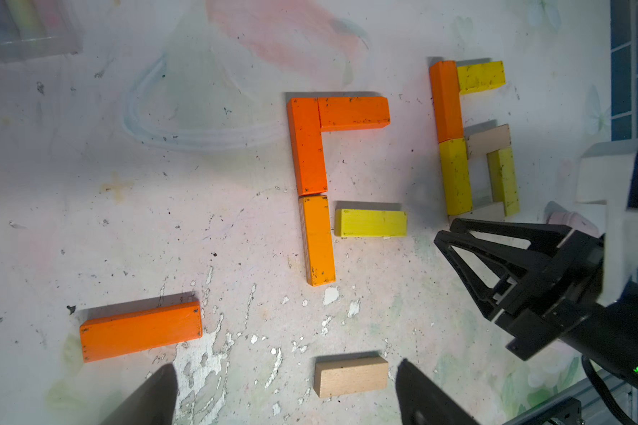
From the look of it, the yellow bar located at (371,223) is 0.27 m from the camera.
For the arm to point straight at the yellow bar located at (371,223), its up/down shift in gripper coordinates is 0.03 m down.
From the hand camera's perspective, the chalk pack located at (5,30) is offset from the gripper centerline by 0.13 m up.
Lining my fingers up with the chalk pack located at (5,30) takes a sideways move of 0.20 m to the left.
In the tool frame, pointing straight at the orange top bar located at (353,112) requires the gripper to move up.
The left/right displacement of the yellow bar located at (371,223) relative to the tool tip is 0.10 m to the right.
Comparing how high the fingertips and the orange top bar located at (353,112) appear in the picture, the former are lower.
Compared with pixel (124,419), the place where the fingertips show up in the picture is higher.
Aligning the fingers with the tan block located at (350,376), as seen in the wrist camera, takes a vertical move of 0.17 m down.
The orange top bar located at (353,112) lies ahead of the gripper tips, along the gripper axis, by 0.22 m.
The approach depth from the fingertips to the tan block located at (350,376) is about 0.11 m.
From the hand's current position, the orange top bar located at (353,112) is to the right.
